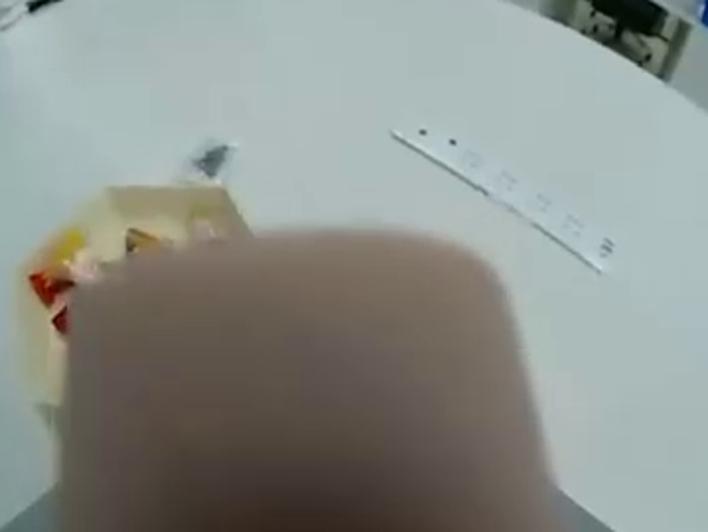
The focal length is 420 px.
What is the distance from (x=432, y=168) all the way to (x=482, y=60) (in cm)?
27.9

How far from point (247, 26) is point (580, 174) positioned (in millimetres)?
529

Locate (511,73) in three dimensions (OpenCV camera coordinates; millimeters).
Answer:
(238, -269, 533)

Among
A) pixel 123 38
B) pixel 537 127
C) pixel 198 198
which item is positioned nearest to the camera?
pixel 198 198

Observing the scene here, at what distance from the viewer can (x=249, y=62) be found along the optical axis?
1.633ft

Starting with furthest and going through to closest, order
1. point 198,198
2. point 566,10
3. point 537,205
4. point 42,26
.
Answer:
1. point 566,10
2. point 42,26
3. point 537,205
4. point 198,198

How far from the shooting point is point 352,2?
2.119 ft

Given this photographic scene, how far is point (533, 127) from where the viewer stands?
457 millimetres

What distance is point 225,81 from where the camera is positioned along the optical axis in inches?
18.39

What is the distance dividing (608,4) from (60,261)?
10.357 feet

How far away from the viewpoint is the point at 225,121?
0.421 meters

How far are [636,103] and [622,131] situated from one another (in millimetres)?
128

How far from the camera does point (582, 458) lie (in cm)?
24.7

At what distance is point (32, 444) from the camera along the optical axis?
8.36 inches

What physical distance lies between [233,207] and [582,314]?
299 mm

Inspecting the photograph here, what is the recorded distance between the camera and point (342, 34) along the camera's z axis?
1.849ft

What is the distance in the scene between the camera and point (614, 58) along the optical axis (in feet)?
2.088

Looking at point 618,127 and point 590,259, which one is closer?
point 590,259

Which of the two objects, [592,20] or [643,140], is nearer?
[643,140]

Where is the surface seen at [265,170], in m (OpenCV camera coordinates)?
(-0.083, -0.090, 0.380)

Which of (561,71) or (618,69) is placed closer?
(561,71)

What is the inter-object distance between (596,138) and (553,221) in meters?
0.194

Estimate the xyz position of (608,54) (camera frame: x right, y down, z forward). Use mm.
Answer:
(526, -393, 643)
